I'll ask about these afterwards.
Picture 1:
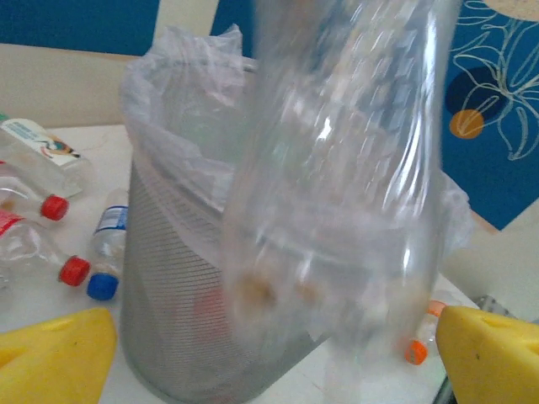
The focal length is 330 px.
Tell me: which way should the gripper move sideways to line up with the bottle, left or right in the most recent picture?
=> left
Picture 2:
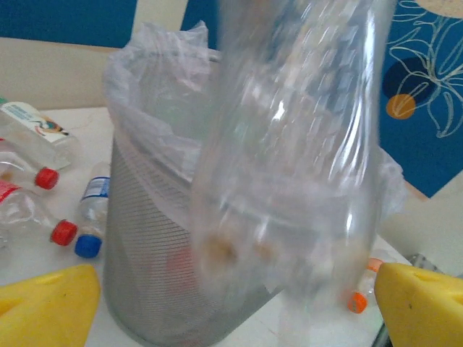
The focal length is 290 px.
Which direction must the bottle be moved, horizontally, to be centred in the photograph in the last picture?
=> right
